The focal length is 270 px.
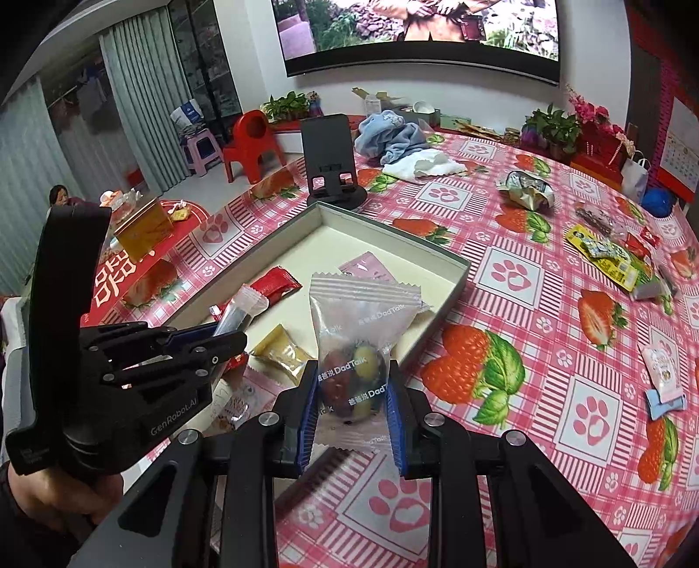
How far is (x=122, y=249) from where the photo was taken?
0.706 meters

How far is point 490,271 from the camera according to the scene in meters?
0.264

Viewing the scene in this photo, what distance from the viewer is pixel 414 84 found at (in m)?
1.244

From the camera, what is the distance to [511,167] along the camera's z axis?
0.421 meters

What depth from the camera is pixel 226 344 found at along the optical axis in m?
0.165

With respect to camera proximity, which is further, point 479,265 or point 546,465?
point 479,265

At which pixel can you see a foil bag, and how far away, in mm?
(529,192), 314 mm

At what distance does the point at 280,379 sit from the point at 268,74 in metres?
2.609

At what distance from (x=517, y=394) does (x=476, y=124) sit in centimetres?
164.6

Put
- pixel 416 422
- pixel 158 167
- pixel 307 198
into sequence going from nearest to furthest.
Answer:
pixel 416 422
pixel 307 198
pixel 158 167

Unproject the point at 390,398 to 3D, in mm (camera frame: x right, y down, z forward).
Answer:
(14, 37, 95)

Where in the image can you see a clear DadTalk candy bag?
(358, 337)

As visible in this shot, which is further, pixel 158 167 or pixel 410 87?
pixel 158 167

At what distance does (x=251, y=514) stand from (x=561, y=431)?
0.229 m

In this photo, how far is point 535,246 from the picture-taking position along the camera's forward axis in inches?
10.97

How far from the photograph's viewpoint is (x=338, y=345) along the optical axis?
107 millimetres

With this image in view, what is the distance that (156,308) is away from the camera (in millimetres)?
285

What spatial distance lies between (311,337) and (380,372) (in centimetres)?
14.4

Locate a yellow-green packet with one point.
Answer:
(603, 256)

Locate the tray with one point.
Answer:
(441, 302)

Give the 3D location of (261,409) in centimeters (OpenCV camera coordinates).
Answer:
(-6.8, 8.2, 18.2)
